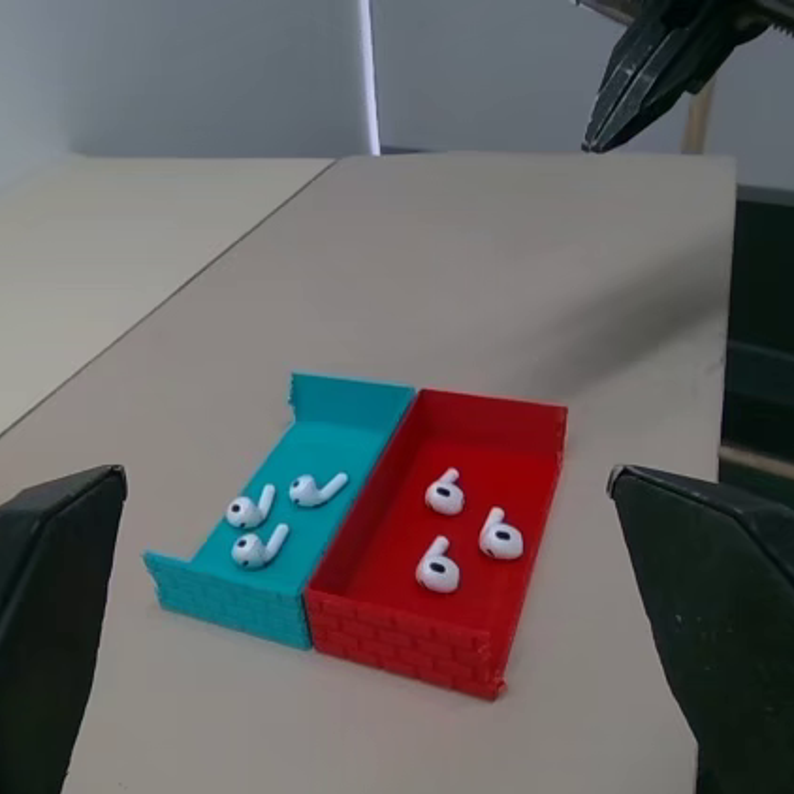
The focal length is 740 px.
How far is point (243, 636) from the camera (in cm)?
30.0
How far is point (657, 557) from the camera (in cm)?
9.2
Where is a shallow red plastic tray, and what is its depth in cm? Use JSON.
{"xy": [369, 616], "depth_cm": 26.3}
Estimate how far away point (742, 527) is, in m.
0.075
